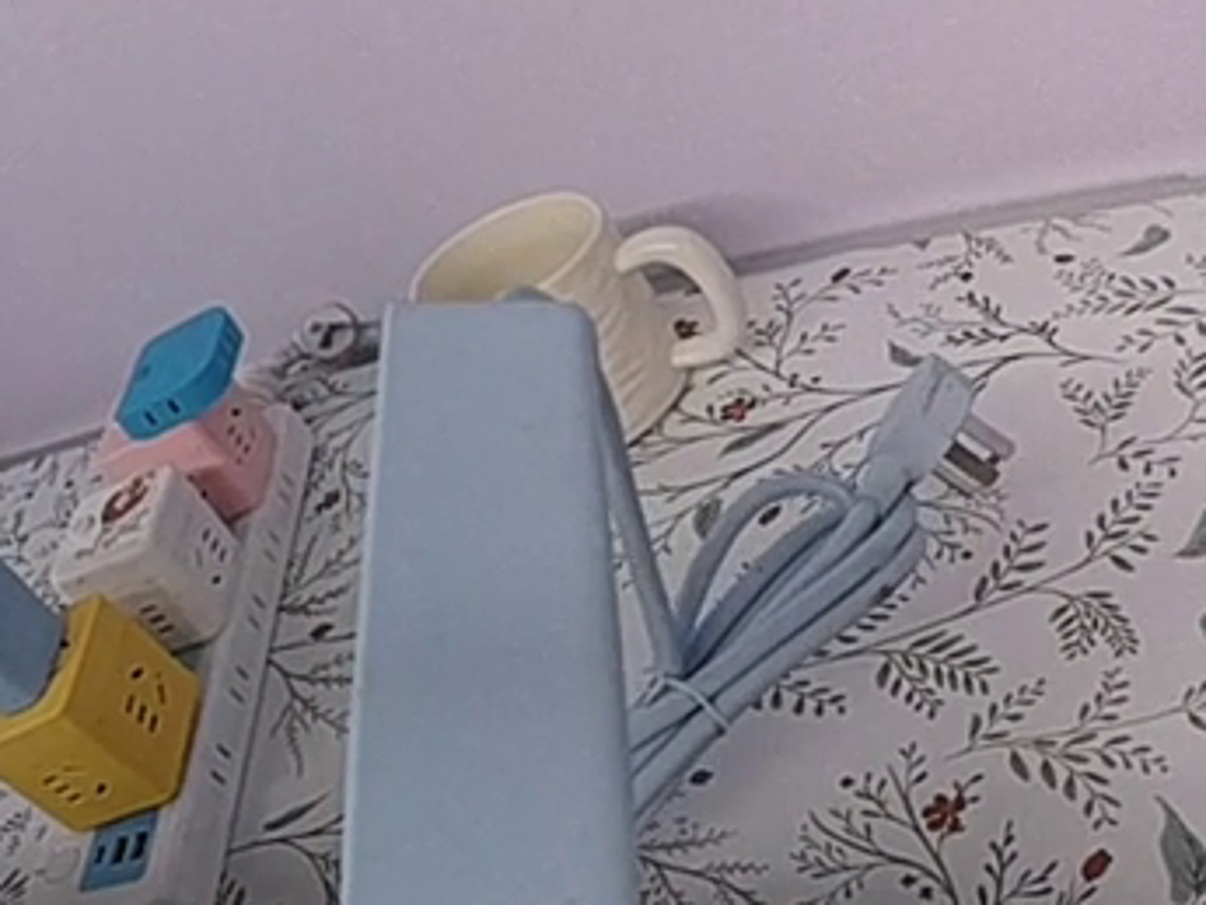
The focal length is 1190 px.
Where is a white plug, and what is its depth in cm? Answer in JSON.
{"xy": [145, 546], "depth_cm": 45.3}
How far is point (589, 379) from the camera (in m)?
0.136
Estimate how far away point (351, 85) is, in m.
0.568
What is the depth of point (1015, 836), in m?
0.300
